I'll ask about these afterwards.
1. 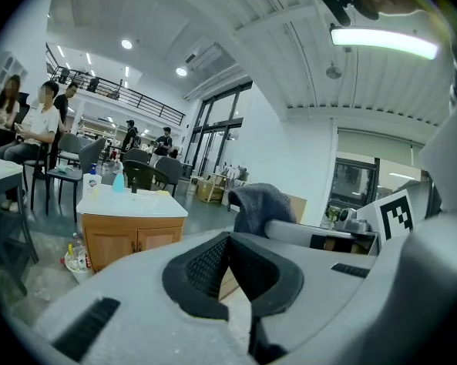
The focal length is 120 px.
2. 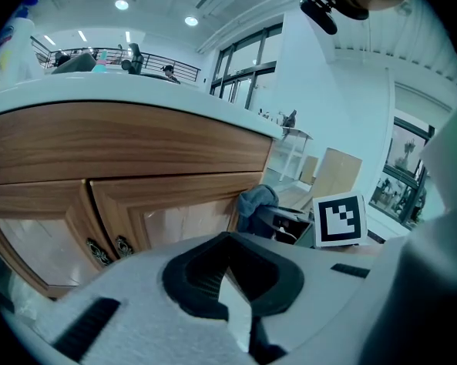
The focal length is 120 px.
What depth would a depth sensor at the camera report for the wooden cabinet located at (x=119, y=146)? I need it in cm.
approx. 8 cm

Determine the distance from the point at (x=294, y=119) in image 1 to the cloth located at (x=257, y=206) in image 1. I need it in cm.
approx. 295 cm

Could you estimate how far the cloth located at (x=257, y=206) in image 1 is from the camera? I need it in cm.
approx. 14 cm

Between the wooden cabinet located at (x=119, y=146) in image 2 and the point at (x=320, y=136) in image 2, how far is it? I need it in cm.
approx. 243 cm

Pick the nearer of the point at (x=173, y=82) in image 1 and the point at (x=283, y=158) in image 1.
the point at (x=283, y=158) in image 1

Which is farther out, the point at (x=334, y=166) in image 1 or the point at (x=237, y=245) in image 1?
the point at (x=334, y=166) in image 1

